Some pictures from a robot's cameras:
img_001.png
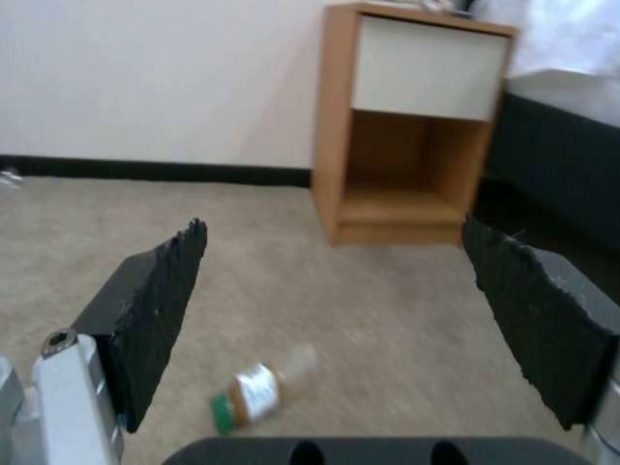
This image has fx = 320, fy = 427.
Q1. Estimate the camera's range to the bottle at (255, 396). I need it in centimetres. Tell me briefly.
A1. I'd estimate 43.1 centimeters.

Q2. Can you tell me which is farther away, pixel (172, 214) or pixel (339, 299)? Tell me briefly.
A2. Pixel (172, 214) is deeper.

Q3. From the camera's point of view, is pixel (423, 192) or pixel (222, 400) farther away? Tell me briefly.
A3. Pixel (423, 192) is farther.

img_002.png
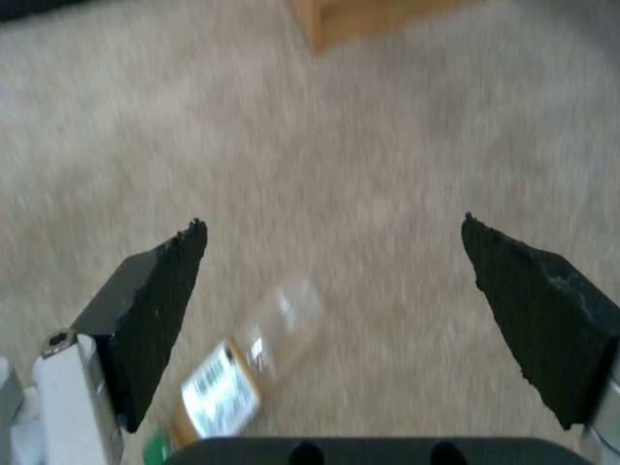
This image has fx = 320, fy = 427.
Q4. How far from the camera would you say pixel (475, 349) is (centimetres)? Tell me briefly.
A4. Looks like 28.9 centimeters.

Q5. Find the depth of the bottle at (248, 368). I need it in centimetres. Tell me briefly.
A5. It's roughly 24.6 centimeters from the lens.

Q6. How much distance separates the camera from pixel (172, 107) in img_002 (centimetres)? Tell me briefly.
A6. Roughly 46.4 centimeters.

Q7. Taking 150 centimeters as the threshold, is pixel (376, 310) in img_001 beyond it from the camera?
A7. no

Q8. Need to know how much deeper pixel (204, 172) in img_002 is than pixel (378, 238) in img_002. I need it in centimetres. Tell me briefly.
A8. That's about 5.7 centimeters.

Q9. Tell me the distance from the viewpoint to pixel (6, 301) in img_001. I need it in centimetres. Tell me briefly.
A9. 57.2 centimeters.

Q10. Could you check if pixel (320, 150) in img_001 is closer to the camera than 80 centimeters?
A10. no

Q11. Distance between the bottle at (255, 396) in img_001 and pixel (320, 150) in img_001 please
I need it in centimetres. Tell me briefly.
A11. Around 62.8 centimeters, point to point.

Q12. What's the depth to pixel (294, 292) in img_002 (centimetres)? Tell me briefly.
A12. 32.2 centimeters.

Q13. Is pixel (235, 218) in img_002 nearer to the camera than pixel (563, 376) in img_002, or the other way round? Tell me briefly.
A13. Pixel (563, 376) in img_002 is the nearer one.

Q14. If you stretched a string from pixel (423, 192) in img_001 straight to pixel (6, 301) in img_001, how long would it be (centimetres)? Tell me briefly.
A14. Around 101.6 centimeters, point to point.

